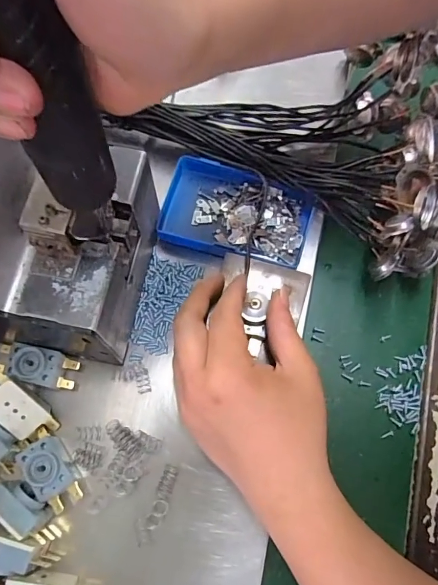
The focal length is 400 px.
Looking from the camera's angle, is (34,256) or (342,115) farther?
(342,115)

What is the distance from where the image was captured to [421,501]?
0.913ft

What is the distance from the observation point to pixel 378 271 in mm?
323

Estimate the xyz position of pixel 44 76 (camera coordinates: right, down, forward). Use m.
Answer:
(-0.056, -0.067, 0.143)

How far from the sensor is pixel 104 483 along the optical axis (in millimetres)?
262

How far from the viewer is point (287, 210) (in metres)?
0.340

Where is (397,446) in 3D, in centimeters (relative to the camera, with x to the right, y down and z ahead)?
(13.8, 12.0, 29.6)

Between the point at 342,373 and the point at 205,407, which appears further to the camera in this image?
the point at 342,373

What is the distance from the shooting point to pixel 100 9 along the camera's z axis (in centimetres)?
13.0

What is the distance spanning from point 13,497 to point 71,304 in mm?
134

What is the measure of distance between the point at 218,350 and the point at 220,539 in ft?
0.438

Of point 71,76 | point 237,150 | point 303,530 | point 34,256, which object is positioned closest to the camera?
point 71,76

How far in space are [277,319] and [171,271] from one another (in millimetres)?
102

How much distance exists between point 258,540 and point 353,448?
102 mm

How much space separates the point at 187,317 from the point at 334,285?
0.153 m

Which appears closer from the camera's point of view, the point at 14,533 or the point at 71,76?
the point at 71,76

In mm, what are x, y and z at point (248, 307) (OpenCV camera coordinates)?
(19, 12, 268)

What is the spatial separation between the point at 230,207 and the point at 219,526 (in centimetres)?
24.2

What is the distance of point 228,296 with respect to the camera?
25.7 centimetres

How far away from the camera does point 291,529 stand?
0.217 metres

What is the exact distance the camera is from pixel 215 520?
0.822 ft

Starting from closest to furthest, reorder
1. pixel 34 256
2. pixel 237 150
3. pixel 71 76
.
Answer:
pixel 71 76, pixel 34 256, pixel 237 150

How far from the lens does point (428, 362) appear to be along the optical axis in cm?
31.9
